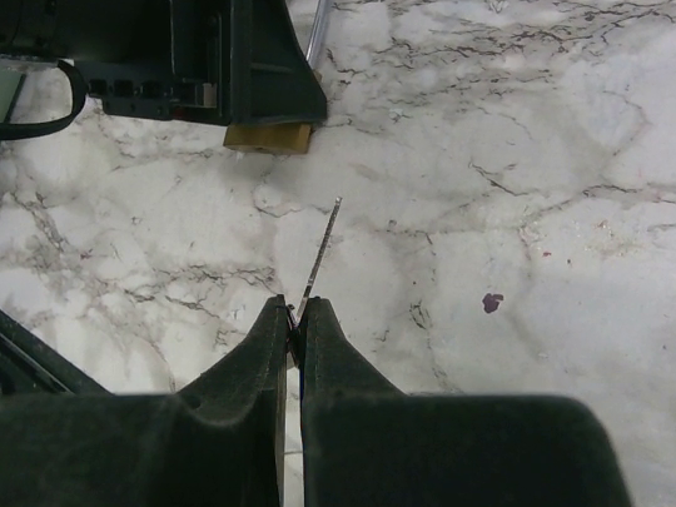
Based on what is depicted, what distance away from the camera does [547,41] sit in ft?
0.718

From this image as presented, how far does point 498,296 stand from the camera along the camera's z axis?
0.214 meters

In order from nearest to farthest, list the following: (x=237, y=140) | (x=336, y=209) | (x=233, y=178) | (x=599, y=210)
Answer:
1. (x=599, y=210)
2. (x=336, y=209)
3. (x=237, y=140)
4. (x=233, y=178)

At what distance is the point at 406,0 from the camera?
0.257m

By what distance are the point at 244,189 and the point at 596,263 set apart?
190mm

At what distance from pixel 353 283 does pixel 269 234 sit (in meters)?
0.061

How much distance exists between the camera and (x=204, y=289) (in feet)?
0.972

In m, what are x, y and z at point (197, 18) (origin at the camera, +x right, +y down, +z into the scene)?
(-0.055, -0.092, 0.189)

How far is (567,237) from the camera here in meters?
0.204

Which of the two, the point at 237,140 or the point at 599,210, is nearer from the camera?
the point at 599,210

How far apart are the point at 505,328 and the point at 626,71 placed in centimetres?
11.7

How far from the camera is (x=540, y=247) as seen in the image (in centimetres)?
20.9

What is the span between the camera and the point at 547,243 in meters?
0.207

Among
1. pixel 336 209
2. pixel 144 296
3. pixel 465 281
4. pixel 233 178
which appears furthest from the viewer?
pixel 144 296

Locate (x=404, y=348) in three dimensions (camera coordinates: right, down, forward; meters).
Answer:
(0.031, 0.044, 0.231)

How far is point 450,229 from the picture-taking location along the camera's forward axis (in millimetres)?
229

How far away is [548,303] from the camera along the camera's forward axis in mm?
204

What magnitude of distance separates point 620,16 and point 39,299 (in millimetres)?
419

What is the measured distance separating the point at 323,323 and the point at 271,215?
16.9cm

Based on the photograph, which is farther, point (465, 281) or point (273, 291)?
point (273, 291)

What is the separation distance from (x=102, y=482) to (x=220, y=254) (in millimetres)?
268

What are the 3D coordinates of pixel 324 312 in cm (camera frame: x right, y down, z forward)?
(-0.4, 1.5, 12.8)

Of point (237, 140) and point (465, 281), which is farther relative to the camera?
point (237, 140)
